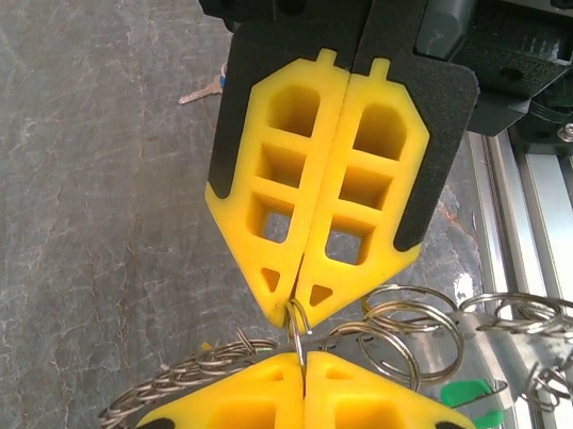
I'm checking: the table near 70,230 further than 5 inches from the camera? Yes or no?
yes

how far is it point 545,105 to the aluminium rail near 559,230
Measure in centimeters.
10

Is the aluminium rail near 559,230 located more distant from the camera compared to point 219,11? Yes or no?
yes

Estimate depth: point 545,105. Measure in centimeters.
29

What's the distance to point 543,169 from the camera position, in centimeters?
28

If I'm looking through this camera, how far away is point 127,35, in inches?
15

